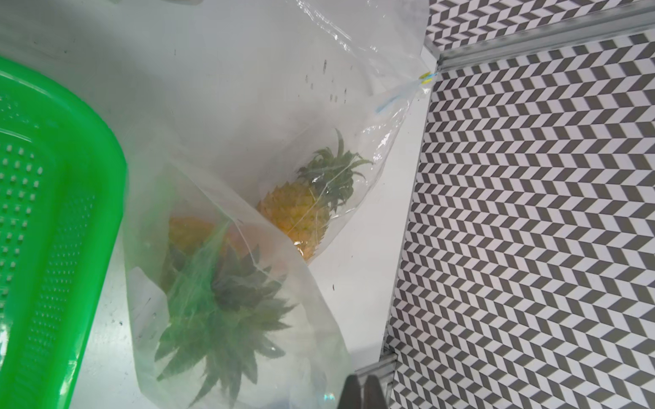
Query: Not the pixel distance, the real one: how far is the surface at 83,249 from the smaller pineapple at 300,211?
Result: 8.2 inches or so.
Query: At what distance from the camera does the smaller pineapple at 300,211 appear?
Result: The depth is 14.4 inches.
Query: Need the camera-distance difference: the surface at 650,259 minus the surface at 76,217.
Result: by 6.1 inches
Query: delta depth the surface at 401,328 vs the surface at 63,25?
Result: Estimated 18.4 inches.
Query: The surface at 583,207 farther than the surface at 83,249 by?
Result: 9.8 inches farther.
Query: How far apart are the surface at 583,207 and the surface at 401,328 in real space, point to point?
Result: ~19.2 inches
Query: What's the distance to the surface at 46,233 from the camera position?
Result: Maybe 11.1 inches.
